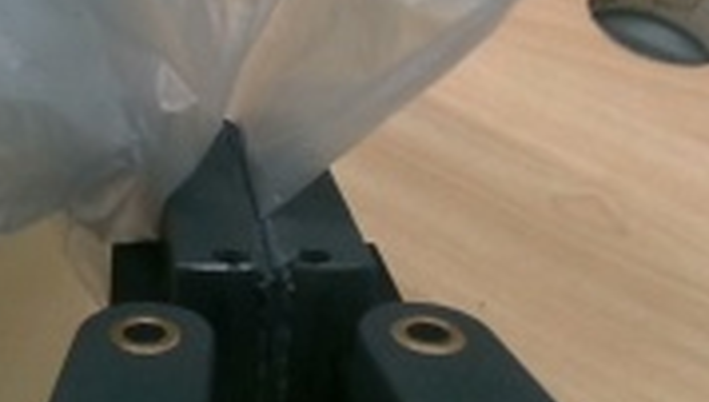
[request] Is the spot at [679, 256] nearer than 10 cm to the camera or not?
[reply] no
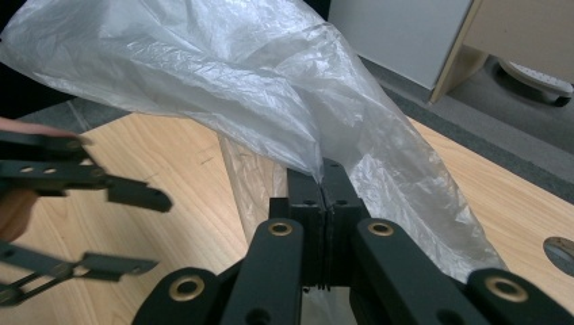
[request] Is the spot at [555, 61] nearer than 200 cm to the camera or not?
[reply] yes
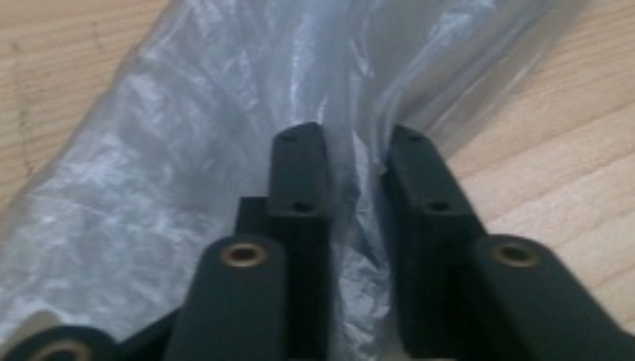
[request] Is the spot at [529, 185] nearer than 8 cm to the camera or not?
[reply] no
